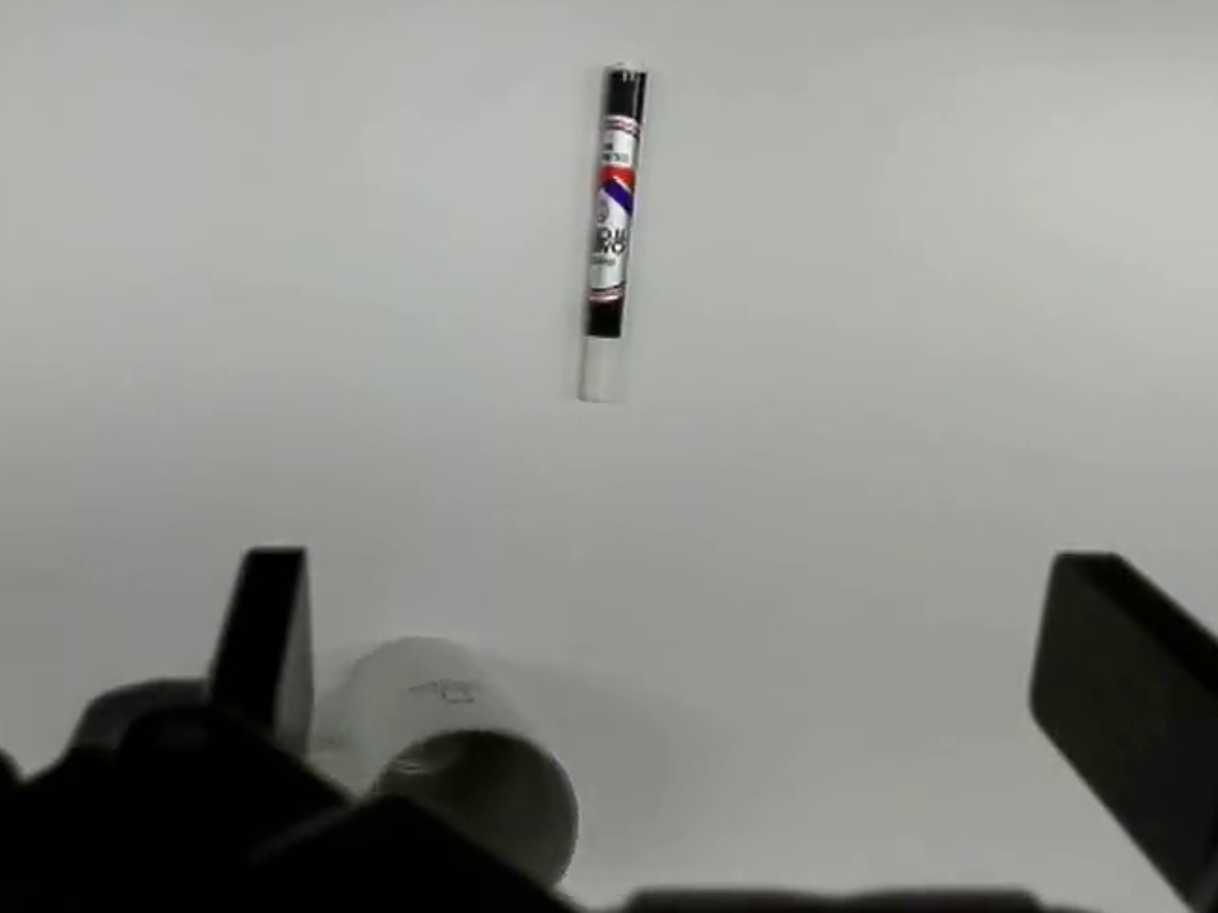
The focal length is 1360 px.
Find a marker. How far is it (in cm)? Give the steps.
Position in the image: (622, 84)
Edges: (600, 402), (625, 65)
Apparent size = sqrt((625 - 600)**2 + (402 - 65)**2) = 338 px
Actual size ~ 14.9 cm
Depth = focal length * actual size / apparent size = 1360 * 14.9 / 338 = 60.0 cm
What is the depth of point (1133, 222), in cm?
65.0
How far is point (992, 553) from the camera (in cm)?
66.8
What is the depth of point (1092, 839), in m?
0.706
